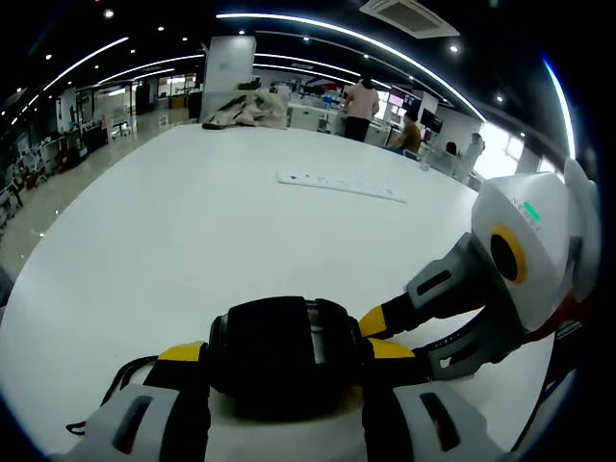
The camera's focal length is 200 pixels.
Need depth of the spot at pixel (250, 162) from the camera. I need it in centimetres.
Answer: 41.6 centimetres
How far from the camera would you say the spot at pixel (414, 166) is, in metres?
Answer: 0.800 metres
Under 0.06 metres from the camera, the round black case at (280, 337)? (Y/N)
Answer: N
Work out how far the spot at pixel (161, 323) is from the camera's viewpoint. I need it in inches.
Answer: 5.5 inches
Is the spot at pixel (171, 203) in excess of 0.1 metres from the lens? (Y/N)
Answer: Y
